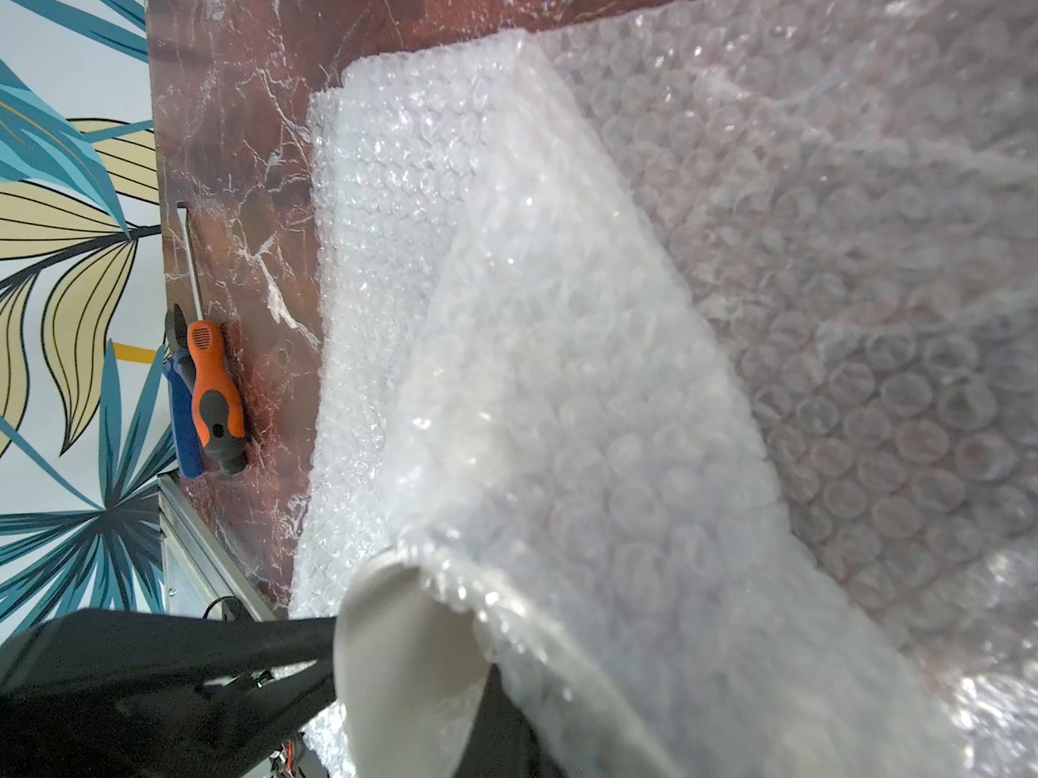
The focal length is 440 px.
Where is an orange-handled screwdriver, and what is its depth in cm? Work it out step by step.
Location: (217, 398)
Edges: (178, 203), (229, 474)
Apparent size = sqrt((229 - 178)^2 + (474 - 203)^2) = 276 px
Physical size: about 21.2 cm
Distance from the camera = focal length * physical size / apparent size = 440 * 21.2 / 276 = 33.8 cm
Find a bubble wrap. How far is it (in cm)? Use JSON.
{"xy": [891, 174], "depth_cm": 9.9}
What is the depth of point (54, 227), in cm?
40.2
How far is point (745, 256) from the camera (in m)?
0.118
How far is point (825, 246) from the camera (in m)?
0.107
